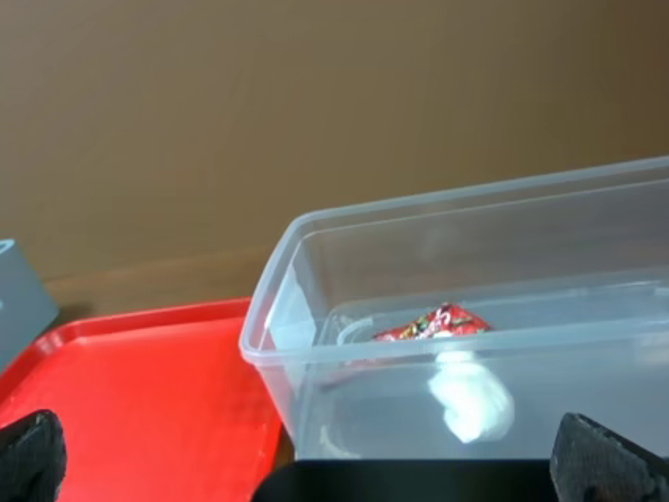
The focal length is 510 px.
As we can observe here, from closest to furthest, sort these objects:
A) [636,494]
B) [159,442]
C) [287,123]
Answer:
[636,494]
[159,442]
[287,123]

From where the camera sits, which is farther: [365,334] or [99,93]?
[99,93]

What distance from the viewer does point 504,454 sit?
262mm

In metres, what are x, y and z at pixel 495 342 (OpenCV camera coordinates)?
(0.071, 0.040, 0.229)

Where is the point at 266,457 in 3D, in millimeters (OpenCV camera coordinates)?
(-43, 131, 322)

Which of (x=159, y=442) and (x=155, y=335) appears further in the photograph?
(x=155, y=335)

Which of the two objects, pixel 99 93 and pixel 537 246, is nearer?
pixel 537 246

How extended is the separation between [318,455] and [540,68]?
1.448 ft

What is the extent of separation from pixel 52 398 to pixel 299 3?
0.45 meters

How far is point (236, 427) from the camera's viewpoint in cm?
35.7

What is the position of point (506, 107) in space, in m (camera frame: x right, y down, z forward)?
(0.181, -0.152, 0.549)

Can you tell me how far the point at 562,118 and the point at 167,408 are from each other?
1.580 feet

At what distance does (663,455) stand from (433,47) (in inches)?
16.50

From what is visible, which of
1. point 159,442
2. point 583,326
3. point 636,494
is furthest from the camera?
point 159,442

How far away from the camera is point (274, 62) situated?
1.788 ft

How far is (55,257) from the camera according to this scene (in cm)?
68.2

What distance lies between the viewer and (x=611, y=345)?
221mm

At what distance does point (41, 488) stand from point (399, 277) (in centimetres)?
35.4

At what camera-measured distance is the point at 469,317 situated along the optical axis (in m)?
0.40

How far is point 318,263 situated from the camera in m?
0.41

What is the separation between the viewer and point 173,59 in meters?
0.55

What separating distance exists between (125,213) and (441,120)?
0.41 meters

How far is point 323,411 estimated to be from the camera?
27.3cm
